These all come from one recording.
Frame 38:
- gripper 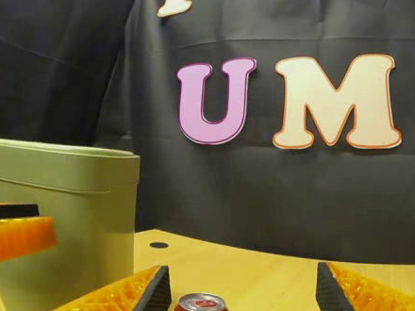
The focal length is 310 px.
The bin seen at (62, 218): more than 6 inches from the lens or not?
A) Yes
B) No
A
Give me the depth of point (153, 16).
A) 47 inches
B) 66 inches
A
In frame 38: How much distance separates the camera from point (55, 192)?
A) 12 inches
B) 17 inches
A
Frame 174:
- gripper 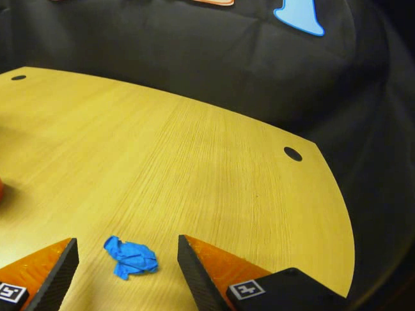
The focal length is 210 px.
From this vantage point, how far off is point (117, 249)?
6 inches
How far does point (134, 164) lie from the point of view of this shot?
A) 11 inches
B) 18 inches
A
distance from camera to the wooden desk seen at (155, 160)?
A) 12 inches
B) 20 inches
A
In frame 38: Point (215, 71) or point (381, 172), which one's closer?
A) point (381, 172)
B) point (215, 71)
A
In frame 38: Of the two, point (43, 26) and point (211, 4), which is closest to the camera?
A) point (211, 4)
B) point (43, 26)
B
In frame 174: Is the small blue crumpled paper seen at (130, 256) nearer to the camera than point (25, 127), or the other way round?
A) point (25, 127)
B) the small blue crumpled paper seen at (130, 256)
B
